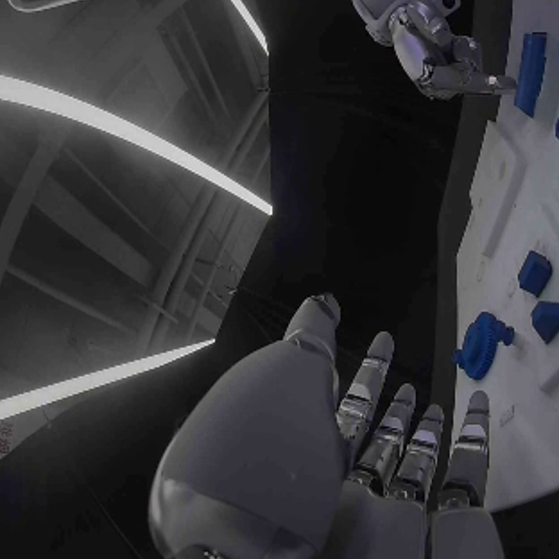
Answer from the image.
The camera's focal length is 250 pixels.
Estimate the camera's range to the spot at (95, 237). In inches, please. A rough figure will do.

77

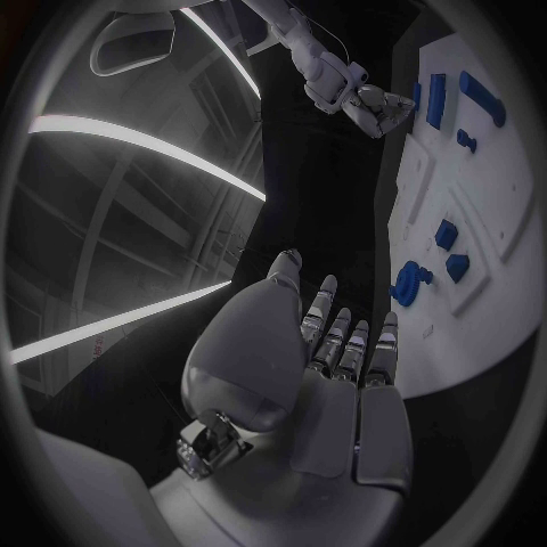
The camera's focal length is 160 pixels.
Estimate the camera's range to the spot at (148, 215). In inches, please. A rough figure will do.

69

